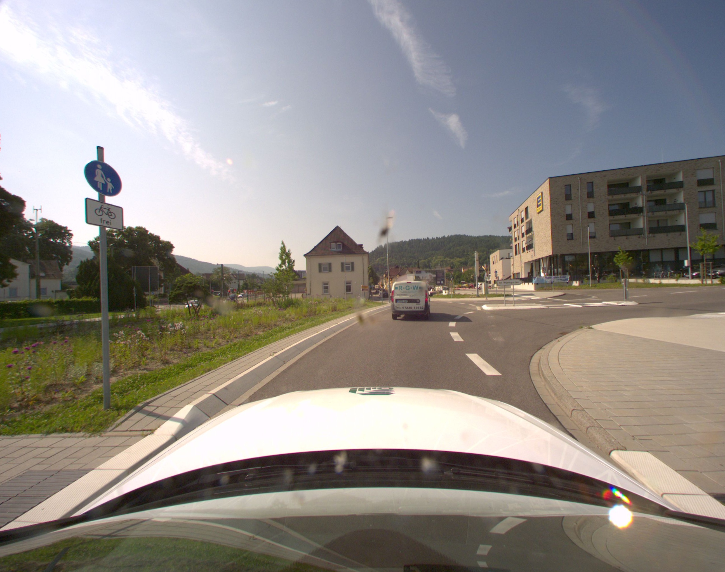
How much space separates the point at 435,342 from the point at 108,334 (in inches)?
521

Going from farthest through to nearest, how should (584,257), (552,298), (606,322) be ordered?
(584,257) → (552,298) → (606,322)

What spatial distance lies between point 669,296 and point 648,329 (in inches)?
697

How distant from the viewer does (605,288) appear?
109 ft

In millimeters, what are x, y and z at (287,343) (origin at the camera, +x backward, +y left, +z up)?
(-6758, 1990, -1448)

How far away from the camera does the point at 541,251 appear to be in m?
47.5

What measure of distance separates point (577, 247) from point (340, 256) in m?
38.2

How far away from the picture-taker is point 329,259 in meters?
50.6

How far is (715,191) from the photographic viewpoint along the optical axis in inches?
1478

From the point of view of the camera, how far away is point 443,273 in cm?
5510

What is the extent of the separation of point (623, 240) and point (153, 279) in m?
72.5

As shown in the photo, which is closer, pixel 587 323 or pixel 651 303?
pixel 587 323

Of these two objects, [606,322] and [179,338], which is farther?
[606,322]

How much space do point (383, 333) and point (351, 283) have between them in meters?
41.9

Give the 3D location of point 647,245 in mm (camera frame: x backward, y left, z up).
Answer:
(-39372, -40583, 5617)

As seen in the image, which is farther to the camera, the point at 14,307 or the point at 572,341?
the point at 14,307

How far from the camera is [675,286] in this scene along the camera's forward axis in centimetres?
2548

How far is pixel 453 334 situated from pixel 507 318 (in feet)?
18.5

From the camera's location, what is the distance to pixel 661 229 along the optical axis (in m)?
38.9

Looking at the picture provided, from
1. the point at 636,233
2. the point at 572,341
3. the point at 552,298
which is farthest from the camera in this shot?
the point at 636,233

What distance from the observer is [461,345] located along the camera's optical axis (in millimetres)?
6953

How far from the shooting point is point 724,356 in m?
4.89

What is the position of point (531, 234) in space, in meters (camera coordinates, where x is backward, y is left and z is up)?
(-52.11, -31.49, 9.56)
